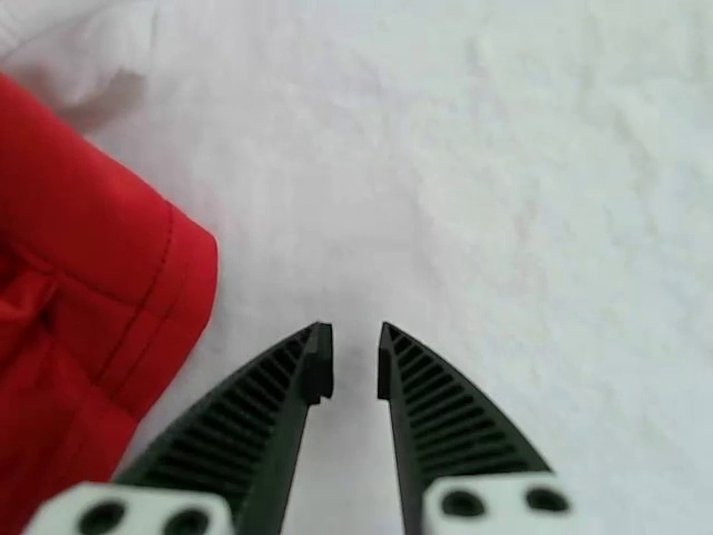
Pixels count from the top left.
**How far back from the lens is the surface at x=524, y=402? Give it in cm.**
12.9

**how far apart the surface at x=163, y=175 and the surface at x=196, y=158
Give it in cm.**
1.1

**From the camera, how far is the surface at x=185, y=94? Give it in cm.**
14.2

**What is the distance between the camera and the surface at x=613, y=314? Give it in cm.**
12.6

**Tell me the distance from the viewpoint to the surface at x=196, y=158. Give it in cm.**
14.2

